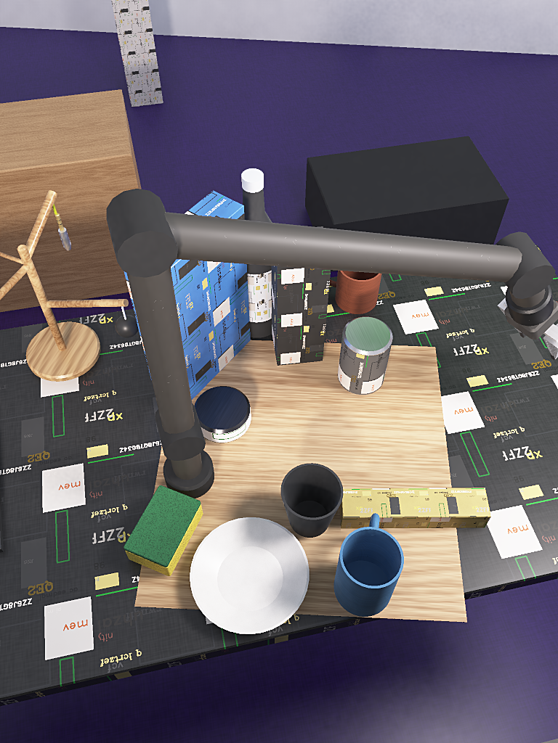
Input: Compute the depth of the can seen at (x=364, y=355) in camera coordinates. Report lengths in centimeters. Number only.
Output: 98.9
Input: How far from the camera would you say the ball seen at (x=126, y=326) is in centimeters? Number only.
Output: 98.4
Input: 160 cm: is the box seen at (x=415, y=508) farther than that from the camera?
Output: No.
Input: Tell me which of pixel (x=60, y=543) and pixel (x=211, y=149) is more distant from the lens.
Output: pixel (x=211, y=149)
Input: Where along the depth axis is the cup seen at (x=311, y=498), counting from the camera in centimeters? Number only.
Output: 95.8
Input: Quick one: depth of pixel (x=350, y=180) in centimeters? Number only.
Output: 240.2
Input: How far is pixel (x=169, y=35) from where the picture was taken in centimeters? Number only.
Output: 344.0
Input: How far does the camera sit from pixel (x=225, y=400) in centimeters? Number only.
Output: 102.5
